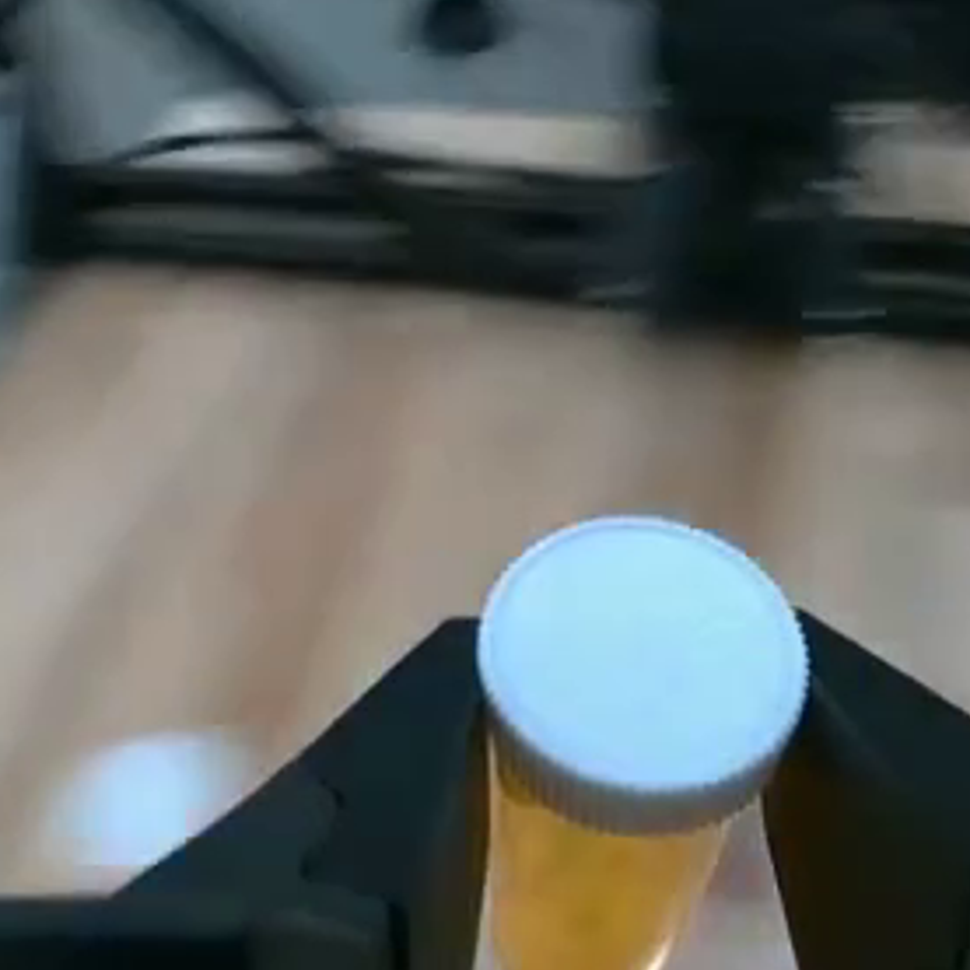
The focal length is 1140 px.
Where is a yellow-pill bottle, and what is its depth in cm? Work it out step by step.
Pixel: (642, 628)
Opposite edges: (487, 697), (725, 824)
Span in the image = sqrt((725 - 487)^2 + (824 - 697)^2) = 270 px
Physical span ≈ 2.1 cm
Depth = focal length * physical span / span in the image = 1140 * 2.1 / 270 = 8.9 cm
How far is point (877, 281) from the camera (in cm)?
55.8
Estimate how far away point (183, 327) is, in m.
0.58
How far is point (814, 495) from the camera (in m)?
0.48
